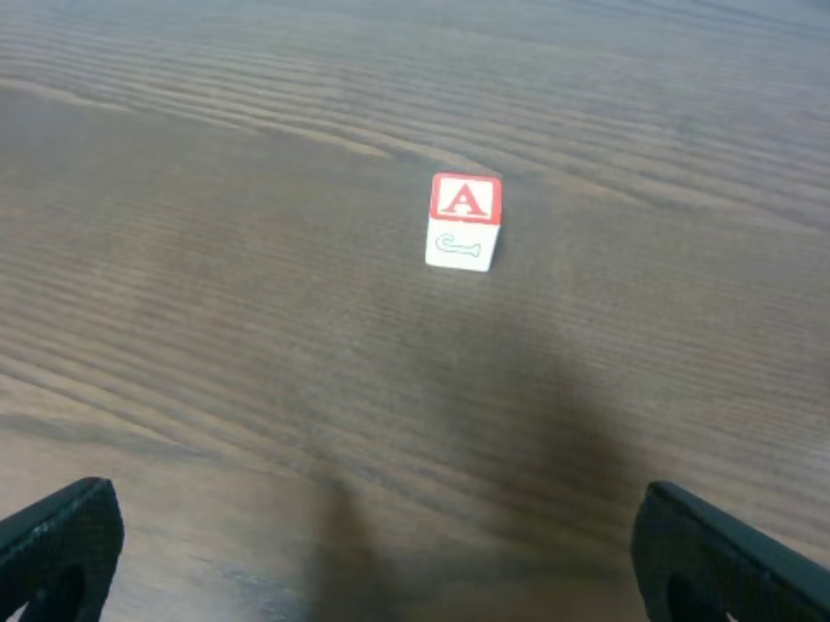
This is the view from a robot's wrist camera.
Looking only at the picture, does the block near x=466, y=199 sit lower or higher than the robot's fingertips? The block near x=466, y=199 is higher in the picture.
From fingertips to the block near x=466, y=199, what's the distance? The gap is 6.8 inches.
